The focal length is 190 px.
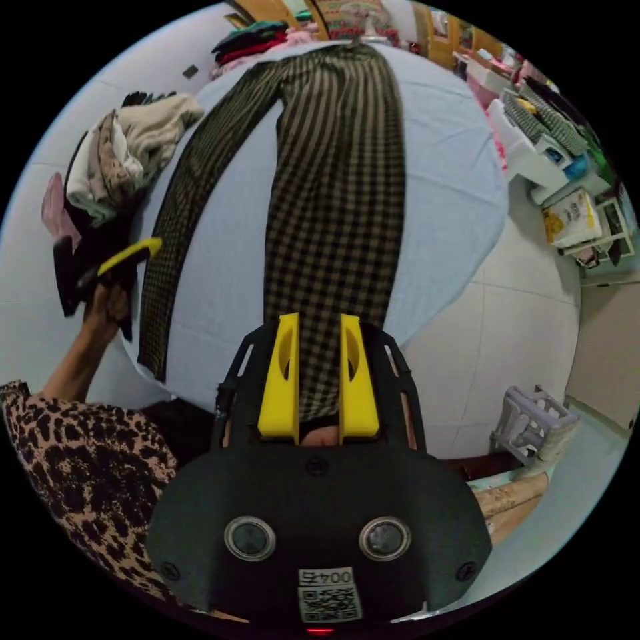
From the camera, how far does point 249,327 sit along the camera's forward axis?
1.097ft

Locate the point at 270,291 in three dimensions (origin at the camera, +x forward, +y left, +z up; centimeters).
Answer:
(31.1, 8.6, 5.8)

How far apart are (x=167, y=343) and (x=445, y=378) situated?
59.25 inches

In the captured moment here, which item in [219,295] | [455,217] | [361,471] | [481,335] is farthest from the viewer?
[481,335]

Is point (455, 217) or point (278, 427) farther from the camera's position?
point (455, 217)

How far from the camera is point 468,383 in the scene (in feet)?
3.551

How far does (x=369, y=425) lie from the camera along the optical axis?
62 mm

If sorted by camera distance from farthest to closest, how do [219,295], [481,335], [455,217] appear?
[481,335]
[219,295]
[455,217]

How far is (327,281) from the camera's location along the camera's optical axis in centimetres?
28.5

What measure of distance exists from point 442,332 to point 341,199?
1169 millimetres

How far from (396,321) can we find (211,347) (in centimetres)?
37.2

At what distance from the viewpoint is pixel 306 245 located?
0.285 metres

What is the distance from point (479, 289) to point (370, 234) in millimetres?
1279

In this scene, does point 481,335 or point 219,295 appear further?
point 481,335

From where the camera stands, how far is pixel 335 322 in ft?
0.952

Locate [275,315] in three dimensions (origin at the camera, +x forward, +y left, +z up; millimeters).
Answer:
(313, 77, 16)

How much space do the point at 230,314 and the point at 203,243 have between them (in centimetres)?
18.1

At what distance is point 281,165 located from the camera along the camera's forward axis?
0.274m

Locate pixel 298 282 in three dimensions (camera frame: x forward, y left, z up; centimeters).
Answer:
(29.6, 3.6, 6.9)

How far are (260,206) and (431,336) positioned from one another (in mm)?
1207

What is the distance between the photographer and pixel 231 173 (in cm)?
31.4

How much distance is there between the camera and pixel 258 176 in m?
0.300

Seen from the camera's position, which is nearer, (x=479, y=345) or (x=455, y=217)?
(x=455, y=217)
